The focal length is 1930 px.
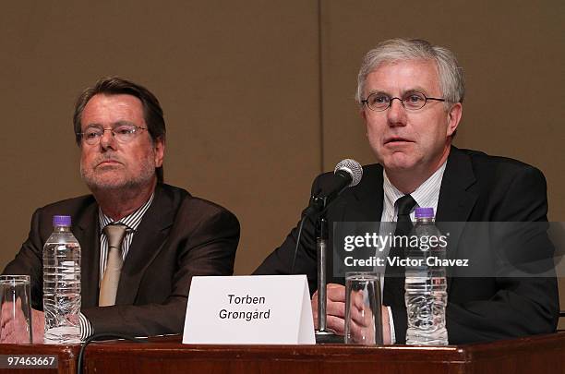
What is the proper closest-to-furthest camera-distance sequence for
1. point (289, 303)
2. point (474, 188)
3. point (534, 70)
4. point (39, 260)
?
point (289, 303), point (474, 188), point (39, 260), point (534, 70)

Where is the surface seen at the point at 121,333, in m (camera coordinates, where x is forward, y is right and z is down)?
(5.35, -0.45, 0.41)

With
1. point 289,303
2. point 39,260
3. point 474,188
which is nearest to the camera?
point 289,303

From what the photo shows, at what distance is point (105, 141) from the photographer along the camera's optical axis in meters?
6.71

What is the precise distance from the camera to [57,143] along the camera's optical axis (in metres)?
9.73

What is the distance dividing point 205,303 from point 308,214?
33 centimetres

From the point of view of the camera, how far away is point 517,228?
523cm

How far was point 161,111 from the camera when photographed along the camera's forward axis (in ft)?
23.3

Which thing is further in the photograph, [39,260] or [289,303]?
[39,260]

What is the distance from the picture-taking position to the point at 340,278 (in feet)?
18.6

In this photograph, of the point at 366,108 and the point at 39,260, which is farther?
the point at 39,260

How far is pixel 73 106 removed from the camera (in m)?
9.65

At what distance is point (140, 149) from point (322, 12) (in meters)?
2.29

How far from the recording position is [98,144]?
6758 mm

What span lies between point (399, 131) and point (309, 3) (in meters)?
3.41

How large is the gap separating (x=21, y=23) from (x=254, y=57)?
135 cm

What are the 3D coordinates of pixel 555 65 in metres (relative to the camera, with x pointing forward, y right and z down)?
(8.23, 1.16, -0.52)

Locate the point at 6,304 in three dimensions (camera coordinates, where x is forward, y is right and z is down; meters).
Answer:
(4.57, -0.65, 0.28)

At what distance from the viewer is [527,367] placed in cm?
399

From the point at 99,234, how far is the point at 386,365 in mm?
3279

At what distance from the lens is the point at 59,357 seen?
4.10 meters

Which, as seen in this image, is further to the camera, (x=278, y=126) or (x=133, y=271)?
(x=278, y=126)

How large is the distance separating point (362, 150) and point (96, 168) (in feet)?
7.60
